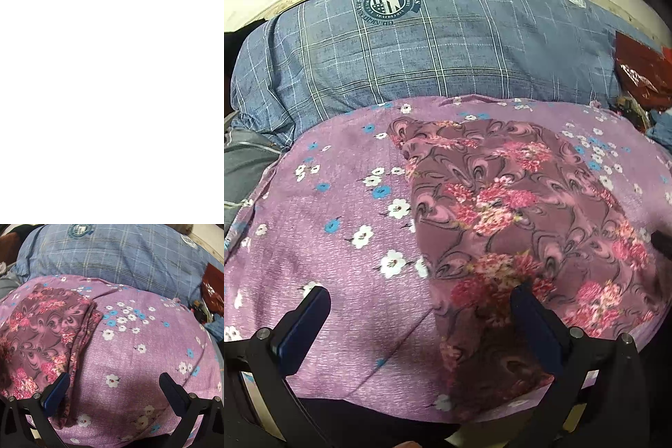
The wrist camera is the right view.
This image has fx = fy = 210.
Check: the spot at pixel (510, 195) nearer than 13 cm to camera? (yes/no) No.
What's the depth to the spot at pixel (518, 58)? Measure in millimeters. The spot at pixel (518, 58) sits about 362 mm away.
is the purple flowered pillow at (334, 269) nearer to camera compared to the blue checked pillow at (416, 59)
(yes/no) Yes.
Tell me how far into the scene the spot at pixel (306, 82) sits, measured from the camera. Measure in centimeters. About 33.0 cm from the camera.
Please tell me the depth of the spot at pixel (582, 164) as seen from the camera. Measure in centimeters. 21.4 cm from the camera.
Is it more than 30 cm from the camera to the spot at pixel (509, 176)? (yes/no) No.
